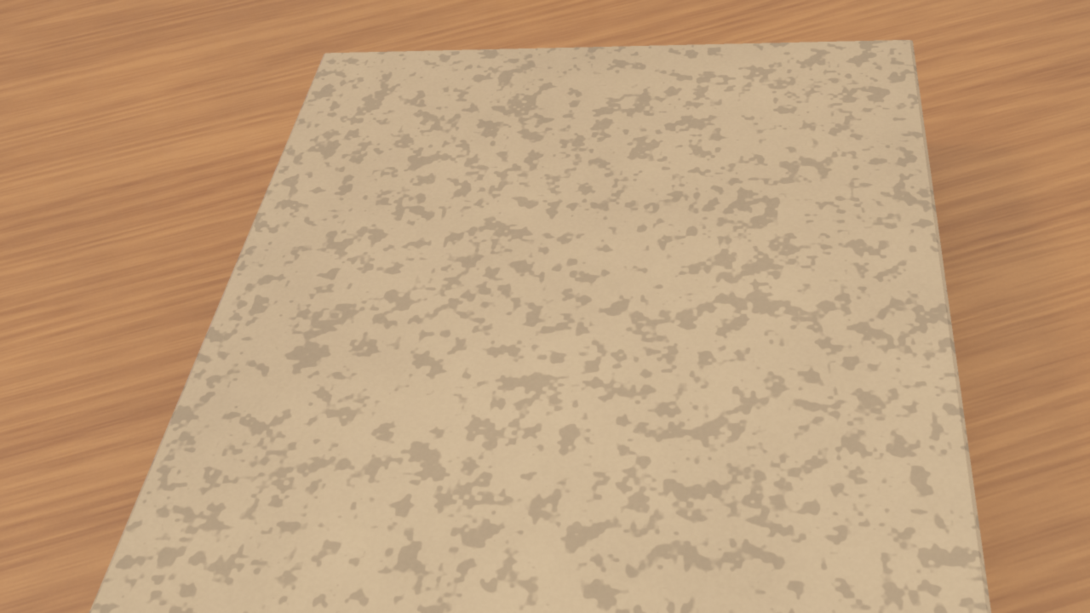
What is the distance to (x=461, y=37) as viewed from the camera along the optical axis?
389 mm

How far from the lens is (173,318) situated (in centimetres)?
31.4

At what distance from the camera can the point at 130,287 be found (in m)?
0.323

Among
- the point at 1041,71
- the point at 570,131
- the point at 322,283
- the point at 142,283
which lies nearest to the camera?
the point at 322,283

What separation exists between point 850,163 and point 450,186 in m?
0.084

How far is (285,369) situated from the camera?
0.254 metres

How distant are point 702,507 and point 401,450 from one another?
54 mm

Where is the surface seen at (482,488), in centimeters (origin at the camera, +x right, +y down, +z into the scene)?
(-1.1, 3.1, 22.9)

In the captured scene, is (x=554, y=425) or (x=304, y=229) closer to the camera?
(x=554, y=425)

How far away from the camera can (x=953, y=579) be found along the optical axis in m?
0.206

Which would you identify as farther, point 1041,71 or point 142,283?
point 1041,71

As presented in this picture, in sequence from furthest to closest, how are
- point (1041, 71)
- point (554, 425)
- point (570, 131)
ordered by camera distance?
point (1041, 71) > point (570, 131) > point (554, 425)

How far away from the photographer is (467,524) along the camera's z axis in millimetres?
224

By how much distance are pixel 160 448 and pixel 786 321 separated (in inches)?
4.57

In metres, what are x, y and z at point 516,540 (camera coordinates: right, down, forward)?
(-0.005, 0.038, 0.220)

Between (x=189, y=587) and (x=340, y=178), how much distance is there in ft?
0.350

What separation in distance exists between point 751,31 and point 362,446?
0.633 ft

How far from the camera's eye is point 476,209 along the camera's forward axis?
0.930 ft

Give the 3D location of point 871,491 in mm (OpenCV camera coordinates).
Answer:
(53, 30, 220)

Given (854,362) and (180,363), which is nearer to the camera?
(854,362)

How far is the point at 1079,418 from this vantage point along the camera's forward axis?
0.265 meters

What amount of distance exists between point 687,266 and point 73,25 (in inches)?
9.61

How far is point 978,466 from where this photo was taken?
259 millimetres
